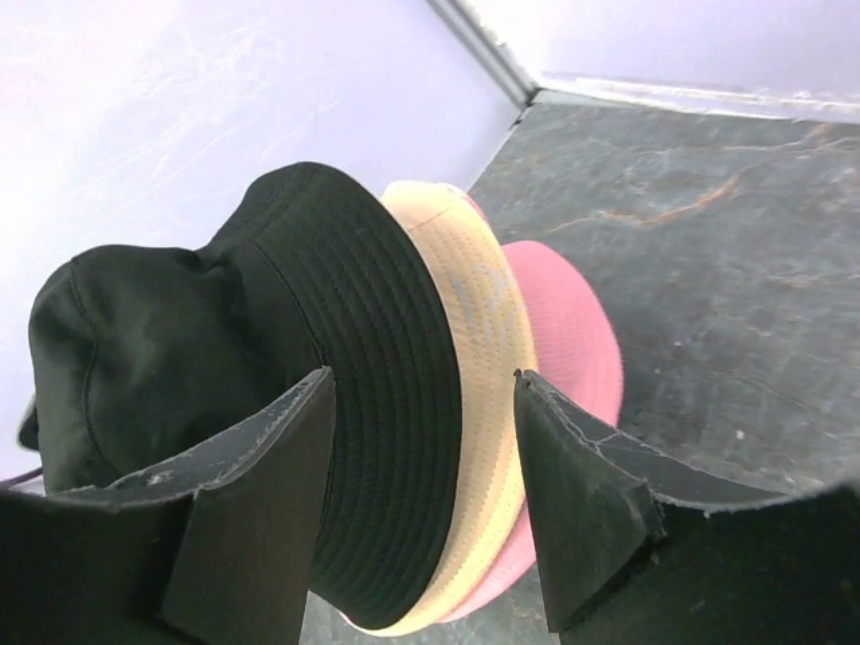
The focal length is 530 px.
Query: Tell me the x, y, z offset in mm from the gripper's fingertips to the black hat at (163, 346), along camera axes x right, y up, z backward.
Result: (-98, 9, -45)
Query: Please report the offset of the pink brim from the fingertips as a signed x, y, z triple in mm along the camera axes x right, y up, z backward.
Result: (80, 14, -141)
